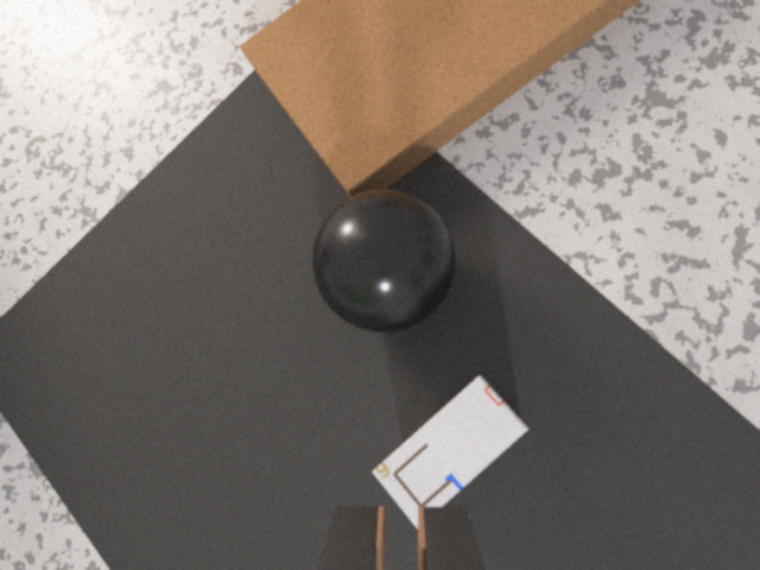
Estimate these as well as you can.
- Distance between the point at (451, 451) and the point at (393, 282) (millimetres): 65
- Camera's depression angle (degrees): 73
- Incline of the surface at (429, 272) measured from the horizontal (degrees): 52
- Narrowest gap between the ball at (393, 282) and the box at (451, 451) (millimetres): 34
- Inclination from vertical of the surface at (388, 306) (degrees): 37
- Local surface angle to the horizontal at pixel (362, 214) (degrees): 24
